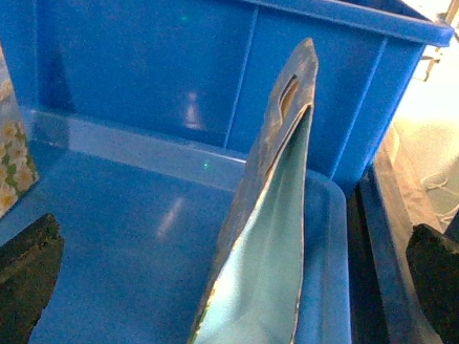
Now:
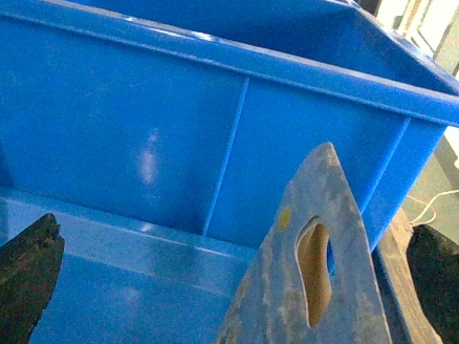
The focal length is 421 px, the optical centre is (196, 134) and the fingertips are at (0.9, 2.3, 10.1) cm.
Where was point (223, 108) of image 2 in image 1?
[239, 35]
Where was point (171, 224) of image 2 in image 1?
[197, 139]
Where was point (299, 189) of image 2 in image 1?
[286, 69]
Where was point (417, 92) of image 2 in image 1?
[391, 16]
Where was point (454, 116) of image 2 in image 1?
[424, 35]
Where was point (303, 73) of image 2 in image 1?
[301, 3]
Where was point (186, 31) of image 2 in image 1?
out of view
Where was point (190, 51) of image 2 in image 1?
out of view
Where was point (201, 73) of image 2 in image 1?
[221, 6]
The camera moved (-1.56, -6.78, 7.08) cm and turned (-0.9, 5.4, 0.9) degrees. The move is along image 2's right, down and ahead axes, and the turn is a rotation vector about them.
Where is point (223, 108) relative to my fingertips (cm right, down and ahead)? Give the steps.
In image 1: (239, 35)
Lens distortion: small
With the camera's turn undone = (239, 35) rotated by (0.9, -5.4, -0.9) degrees = (198, 28)
Disparity in y = 28 - 108 = -80 px
Pixels from centre = 28 - 134 = -106 px
Depth = (focal length * move down - pixels from centre * move ahead) / disparity = (421 * (-6.78) - (-106) * 7.08) / (-80) = (-2854.38 - (-750.48)) / (-80) = -2103.9 / (-80) = 26.3 cm
Right of the camera = (x - centre x) * depth / focal length = (223 - 196) * 26.3 / 421 = 1.7 cm
Down from the camera = (y - centre y) * depth / focal length = (108 - 134) * 26.3 / 421 = -1.6 cm
From the fingertips = (right, down, depth) - fingertips = (1.7, -1.6, 26.3) - (0.9, 2.3, 10.1) = (0.8, -3.9, 16.2) cm
If I closed now, would that point be between the fingertips? no
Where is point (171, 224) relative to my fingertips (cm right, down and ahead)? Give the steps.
In image 1: (197, 139)
Lens distortion: small
With the camera's turn undone = (197, 139) rotated by (0.9, -5.4, -0.9) degrees = (157, 133)
Disparity in y = 133 - 224 = -91 px
Pixels from centre = 133 - 134 = -1 px
Depth = (focal length * move down - pixels from centre * move ahead) / disparity = (421 * (-6.78) - (-1) * 7.08) / (-91) = (-2854.38 - (-7.08)) / (-91) = -2847.3 / (-91) = 31.3 cm
Right of the camera = (x - centre x) * depth / focal length = (171 - 196) * 31.3 / 421 = -1.9 cm
Down from the camera = (y - centre y) * depth / focal length = (224 - 134) * 31.3 / 421 = 6.7 cm
From the fingertips = (right, down, depth) - fingertips = (-1.9, 6.7, 31.3) - (0.9, 2.3, 10.1) = (-2.8, 4.4, 21.2) cm
If I closed now, would that point be between the fingertips? no
